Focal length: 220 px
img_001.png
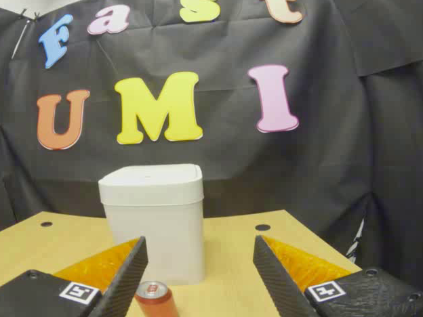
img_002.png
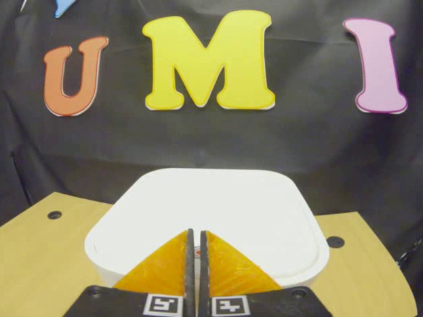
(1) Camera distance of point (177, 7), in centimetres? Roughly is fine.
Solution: 46 cm or so.
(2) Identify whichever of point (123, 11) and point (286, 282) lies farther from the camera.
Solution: Farther: point (123, 11)
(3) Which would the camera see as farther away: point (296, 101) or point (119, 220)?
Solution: Point (296, 101), I'd say.
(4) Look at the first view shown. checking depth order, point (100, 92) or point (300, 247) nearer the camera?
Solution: The closer one is point (300, 247).
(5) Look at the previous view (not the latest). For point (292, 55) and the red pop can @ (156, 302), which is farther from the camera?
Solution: I think point (292, 55).
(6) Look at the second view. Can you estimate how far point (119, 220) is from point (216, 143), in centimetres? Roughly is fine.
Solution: I'd say 41 cm.
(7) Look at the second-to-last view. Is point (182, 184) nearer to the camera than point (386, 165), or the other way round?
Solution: It looks like point (182, 184) is nearer.
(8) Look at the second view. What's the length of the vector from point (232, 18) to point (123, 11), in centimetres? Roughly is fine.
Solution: Roughly 35 cm.
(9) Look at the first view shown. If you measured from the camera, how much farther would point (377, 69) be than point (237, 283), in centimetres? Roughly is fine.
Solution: by 18 cm
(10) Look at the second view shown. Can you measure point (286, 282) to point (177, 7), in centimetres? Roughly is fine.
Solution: ~69 cm
